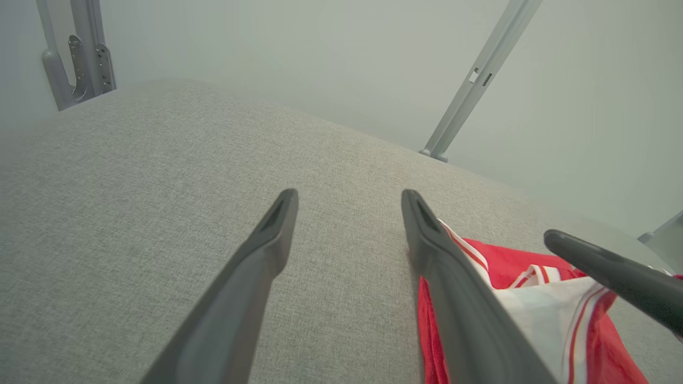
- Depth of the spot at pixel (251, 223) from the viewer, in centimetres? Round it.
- roughly 23cm
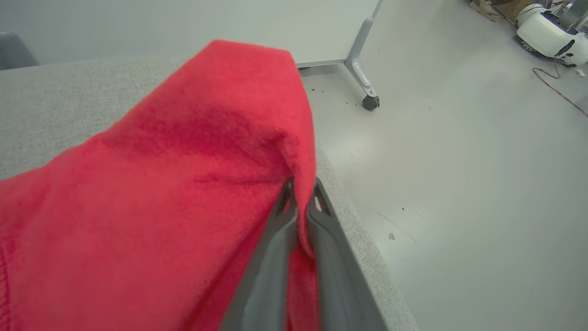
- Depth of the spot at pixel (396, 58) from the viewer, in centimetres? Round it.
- roughly 112cm
